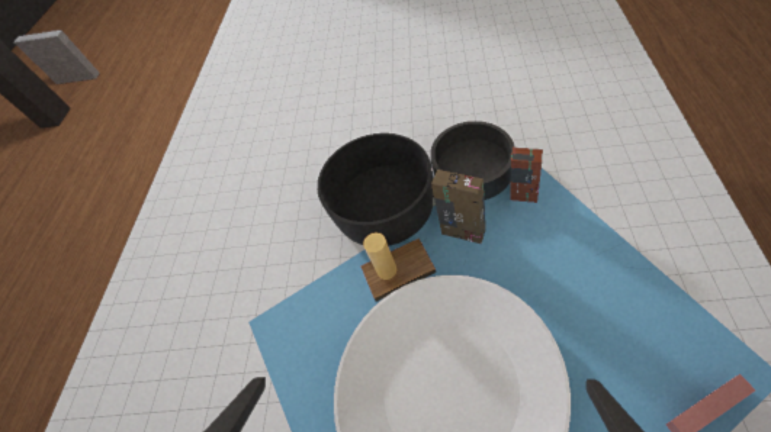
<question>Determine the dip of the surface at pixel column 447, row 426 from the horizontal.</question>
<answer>0 degrees</answer>
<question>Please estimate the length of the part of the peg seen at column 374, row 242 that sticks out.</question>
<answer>0.06 meters</answer>
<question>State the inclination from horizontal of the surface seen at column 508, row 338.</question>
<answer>25 degrees</answer>
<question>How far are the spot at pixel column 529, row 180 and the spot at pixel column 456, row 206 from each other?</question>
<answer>0.09 meters</answer>
